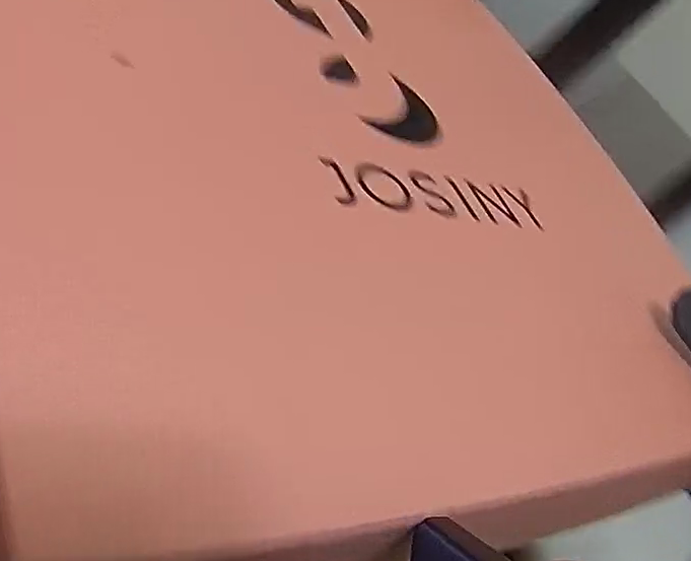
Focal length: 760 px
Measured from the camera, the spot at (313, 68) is 9 inches away.
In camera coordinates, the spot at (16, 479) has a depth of 4 inches.
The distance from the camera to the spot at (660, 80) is 24 inches.
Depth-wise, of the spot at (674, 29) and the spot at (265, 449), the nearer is the spot at (265, 449).
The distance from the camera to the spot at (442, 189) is 9 inches.
